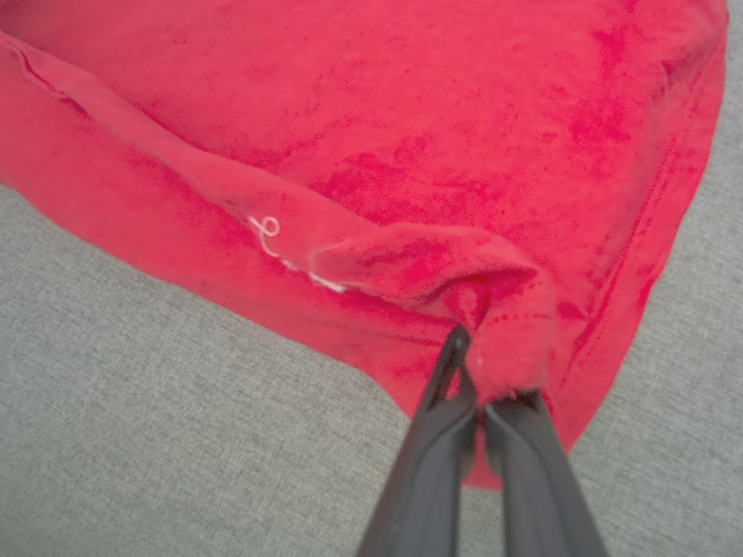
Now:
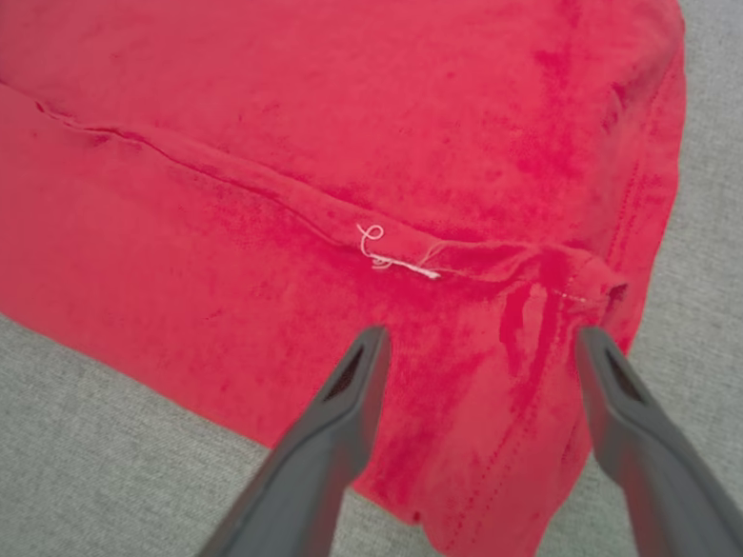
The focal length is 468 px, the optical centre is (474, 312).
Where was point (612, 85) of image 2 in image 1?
[661, 62]
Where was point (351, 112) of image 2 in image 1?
[428, 73]
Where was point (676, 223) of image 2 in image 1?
[708, 190]
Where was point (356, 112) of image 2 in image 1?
[433, 73]
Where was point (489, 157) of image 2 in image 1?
[547, 120]
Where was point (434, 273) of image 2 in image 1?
moved
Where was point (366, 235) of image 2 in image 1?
moved
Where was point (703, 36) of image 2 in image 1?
out of view
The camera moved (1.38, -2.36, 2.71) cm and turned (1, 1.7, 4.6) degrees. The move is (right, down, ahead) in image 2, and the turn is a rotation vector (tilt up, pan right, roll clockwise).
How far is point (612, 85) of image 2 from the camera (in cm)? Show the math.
Match in image 1: (661, 62)
Lens distortion: small
Without the rotation = (661, 62) rotated by (-1, -1.7, -4.6) degrees = (624, 62)
Disparity in y = 62 - 85 = -23 px
Pixels from centre = 62 - 312 = -250 px
Depth = (focal length * move down - pixels from centre * move ahead) / disparity = (468 * (-2.36) - (-250) * 2.71) / (-23) = (-1104.48 - (-677.5)) / (-23) = -426.98 / (-23) = 18.6 cm
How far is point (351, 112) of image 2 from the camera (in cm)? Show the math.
Match in image 1: (428, 73)
Lens distortion: small
Without the rotation = (428, 73) rotated by (-1, -1.7, -4.6) degrees = (396, 87)
Disparity in x = 396 - 351 = 45 px
Pixels from centre = 396 - 474 = -78 px
Depth = (focal length * move right - pixels from centre * move ahead) / disparity = (468 * 1.38 - (-78) * 2.71) / 45 = (645.84 - (-211.38)) / 45 = 857.22 / 45 = 19.0 cm
